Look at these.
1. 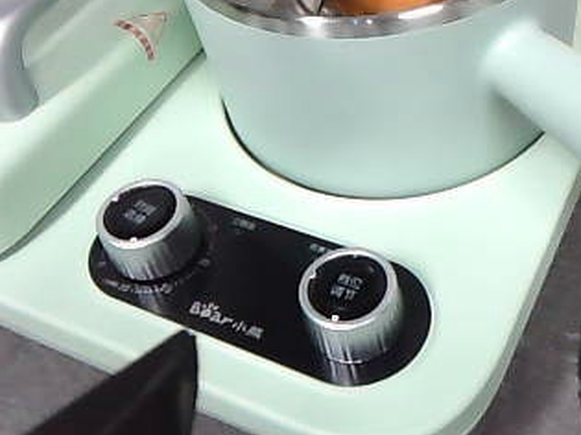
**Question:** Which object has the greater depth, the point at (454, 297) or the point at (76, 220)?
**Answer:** point at (76, 220)

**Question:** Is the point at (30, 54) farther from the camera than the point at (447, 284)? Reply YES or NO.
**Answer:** YES

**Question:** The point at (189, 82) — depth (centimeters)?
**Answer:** 38.3

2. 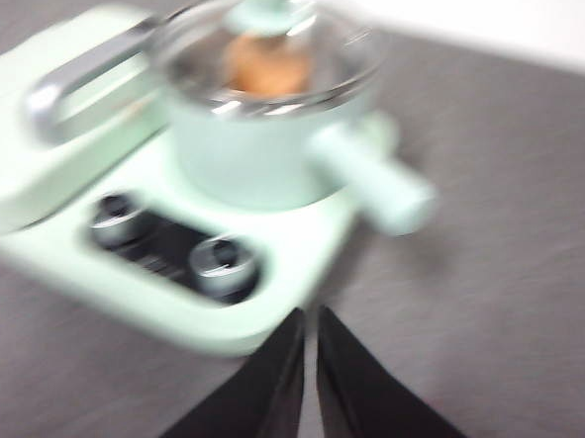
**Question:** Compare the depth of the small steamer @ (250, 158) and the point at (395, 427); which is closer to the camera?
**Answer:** point at (395, 427)

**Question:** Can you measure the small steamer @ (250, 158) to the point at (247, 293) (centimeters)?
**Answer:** 8.7

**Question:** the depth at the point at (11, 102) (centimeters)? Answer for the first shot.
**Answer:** 33.1

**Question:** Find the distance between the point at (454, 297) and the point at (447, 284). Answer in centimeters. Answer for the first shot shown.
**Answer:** 0.6

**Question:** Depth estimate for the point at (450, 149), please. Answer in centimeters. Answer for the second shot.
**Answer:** 46.8

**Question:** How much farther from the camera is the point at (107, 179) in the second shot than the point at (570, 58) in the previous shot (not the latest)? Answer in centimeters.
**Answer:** 8.7

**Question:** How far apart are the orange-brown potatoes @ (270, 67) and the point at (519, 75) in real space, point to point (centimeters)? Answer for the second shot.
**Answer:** 41.8

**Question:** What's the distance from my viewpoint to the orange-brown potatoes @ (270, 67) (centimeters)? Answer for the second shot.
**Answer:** 30.6

